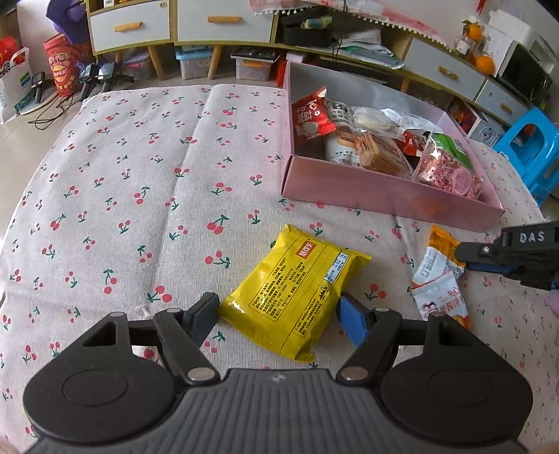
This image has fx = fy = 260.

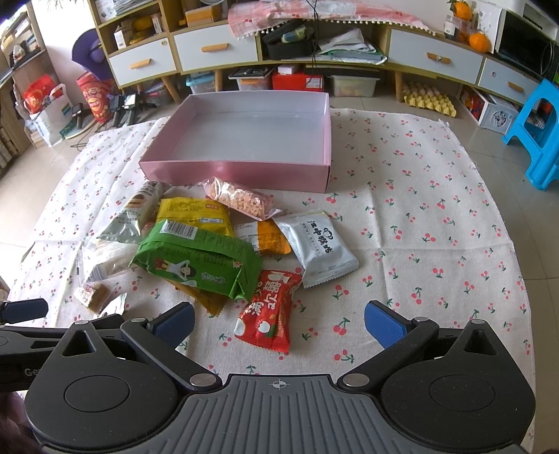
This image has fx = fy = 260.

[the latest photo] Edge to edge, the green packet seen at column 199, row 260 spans 5.0 cm.
